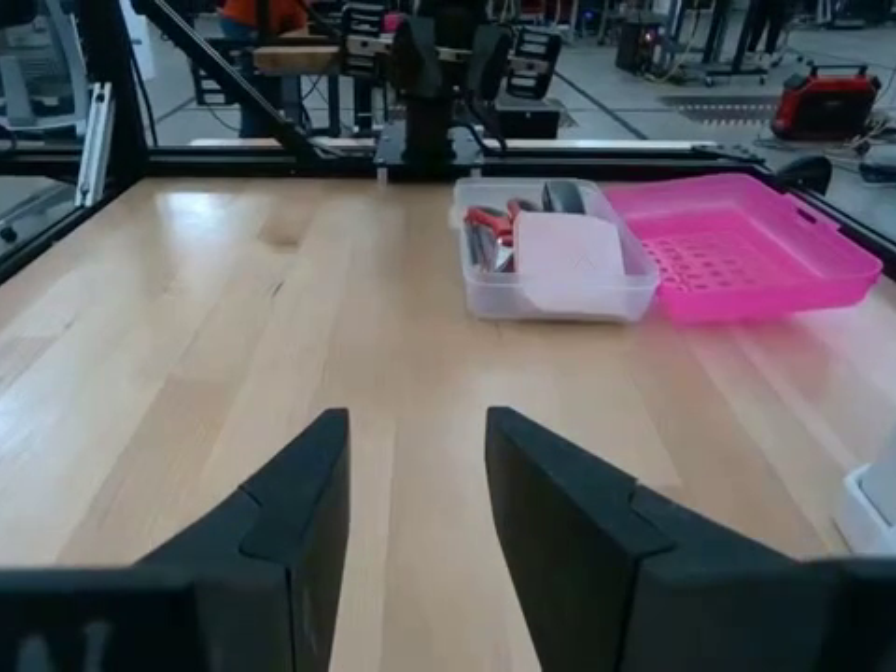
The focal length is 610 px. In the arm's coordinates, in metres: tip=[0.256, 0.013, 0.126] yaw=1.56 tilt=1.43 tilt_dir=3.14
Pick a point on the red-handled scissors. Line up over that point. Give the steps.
Red-handled scissors: at (490, 224)
Going straight down, the gripper lands: below the picture
Gap right in the picture ≈ 0.087 m
Gap up in the picture ≈ 0.415 m
Picture right, in the arm's axes = (cos(yaw), sin(yaw)) = (cos(1.56), sin(1.56)) = (0.011, 1.000)
Picture up, in the arm's axes = (-sin(yaw), cos(yaw)) = (-1.000, 0.011)
Move = gap right × picture right + gap up × picture up = 0.087 × (0.011, 1.000) + 0.415 × (-1.000, 0.011) = (-0.414, 0.092) m
New position = tip + move = (0.256, 0.013) + (-0.414, 0.092) = (-0.158, 0.105) m
Distance to move = √((-0.414)² + 0.092²) = 0.424 m
Lined up already (within 0.02 m)? 0.424 ≥ 0.02, so no
